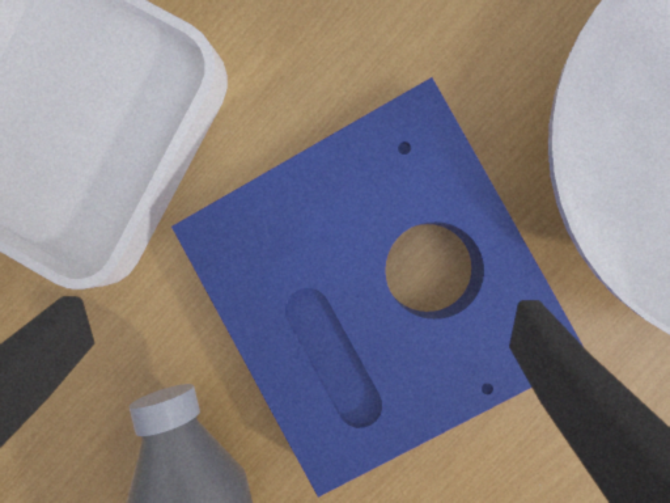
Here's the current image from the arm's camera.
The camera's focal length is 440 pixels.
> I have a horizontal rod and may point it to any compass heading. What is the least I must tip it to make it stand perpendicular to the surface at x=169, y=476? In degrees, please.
60
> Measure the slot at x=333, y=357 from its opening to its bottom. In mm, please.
5
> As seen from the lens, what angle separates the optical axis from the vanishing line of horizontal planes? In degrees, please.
86
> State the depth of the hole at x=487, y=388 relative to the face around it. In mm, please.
3
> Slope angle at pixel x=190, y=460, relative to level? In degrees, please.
50
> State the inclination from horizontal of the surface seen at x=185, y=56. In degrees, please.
0
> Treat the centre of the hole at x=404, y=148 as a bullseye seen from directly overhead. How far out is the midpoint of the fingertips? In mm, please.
74
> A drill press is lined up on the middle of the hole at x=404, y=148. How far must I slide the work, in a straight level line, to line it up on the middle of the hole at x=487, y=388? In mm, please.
120
